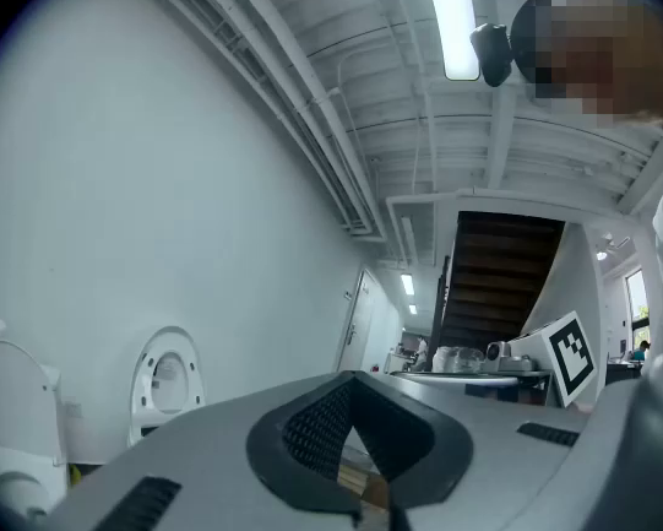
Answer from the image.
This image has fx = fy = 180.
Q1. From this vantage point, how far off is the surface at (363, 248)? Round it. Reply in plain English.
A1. Looking through the camera, the surface at (363, 248) is about 117 in away.

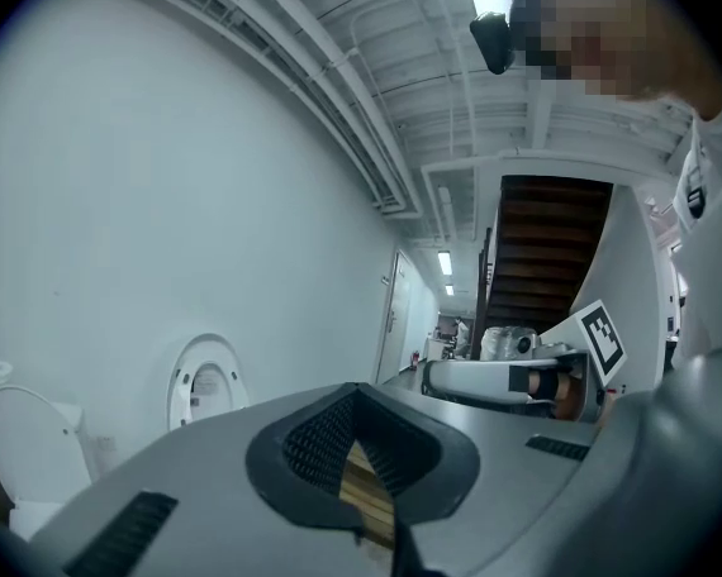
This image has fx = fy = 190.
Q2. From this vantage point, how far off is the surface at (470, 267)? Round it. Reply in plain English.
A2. Looking through the camera, the surface at (470, 267) is about 146 in away.

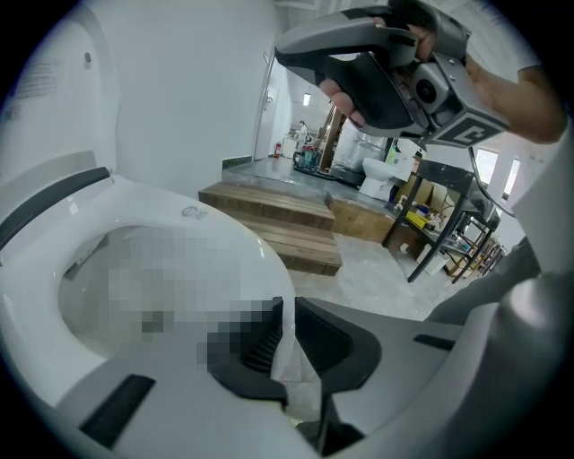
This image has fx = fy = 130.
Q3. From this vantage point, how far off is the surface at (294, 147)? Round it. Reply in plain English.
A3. Looking through the camera, the surface at (294, 147) is about 179 in away.

